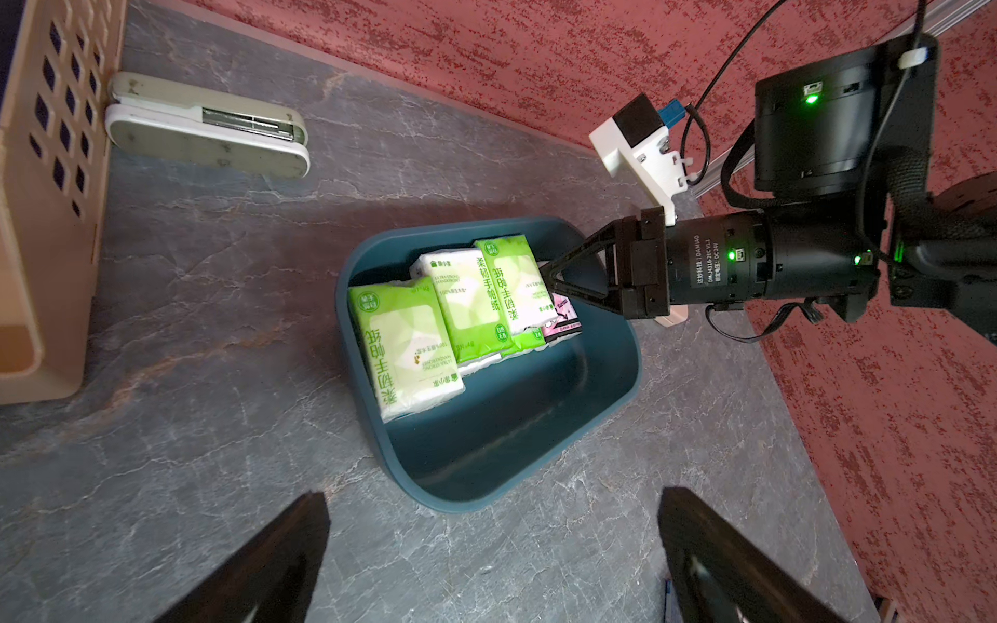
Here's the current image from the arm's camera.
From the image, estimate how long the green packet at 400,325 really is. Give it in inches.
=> About 2.9 inches, I think.
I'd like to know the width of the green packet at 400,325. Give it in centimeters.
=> Somewhere near 5.0 centimeters.
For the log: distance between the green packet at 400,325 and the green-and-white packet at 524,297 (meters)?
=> Around 0.104 meters.
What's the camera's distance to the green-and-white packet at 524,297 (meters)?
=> I'd say 0.272 meters.
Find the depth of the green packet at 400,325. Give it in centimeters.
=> 20.5 centimeters.
